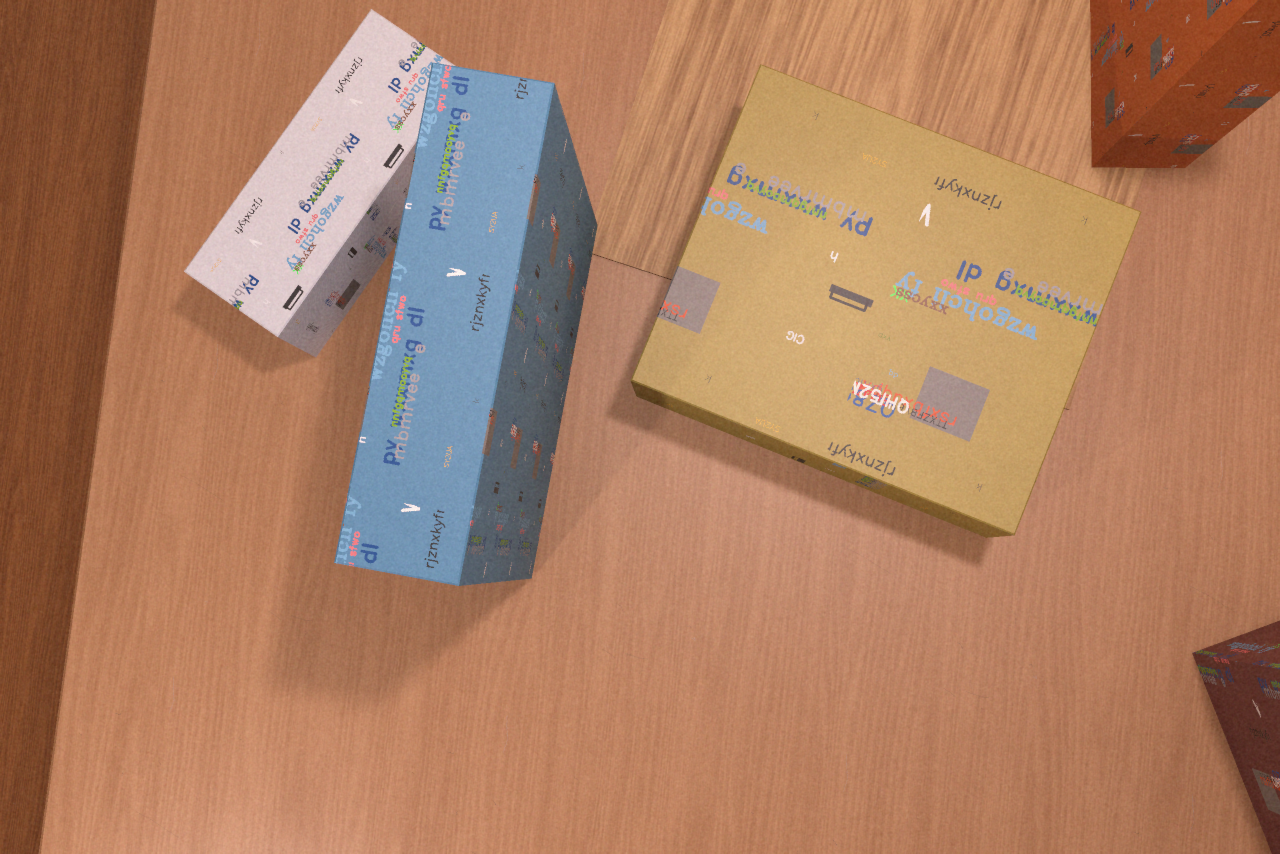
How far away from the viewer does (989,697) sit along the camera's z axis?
3.049 ft

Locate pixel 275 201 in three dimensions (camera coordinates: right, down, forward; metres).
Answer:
(-0.196, -0.121, 0.877)

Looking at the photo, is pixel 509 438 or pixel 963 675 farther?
pixel 963 675

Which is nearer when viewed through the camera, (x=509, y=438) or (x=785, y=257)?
(x=509, y=438)

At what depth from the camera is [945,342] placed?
858 millimetres

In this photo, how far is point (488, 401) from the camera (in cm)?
66.1

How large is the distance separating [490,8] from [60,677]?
1.121 m

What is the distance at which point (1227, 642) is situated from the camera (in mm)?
917

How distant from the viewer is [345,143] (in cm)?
87.8

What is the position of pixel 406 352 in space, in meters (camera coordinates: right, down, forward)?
(-0.095, -0.030, 0.664)

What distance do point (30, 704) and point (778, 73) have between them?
50.56 inches

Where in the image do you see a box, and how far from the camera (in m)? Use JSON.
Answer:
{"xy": [884, 304], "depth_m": 0.861}

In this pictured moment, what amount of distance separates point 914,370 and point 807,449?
0.229 feet

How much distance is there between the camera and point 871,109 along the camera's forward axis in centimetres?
87.0

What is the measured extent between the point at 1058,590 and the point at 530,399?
0.345 metres

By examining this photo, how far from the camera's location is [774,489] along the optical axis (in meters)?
0.943

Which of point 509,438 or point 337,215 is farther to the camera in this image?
point 337,215

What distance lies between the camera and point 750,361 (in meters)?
0.861
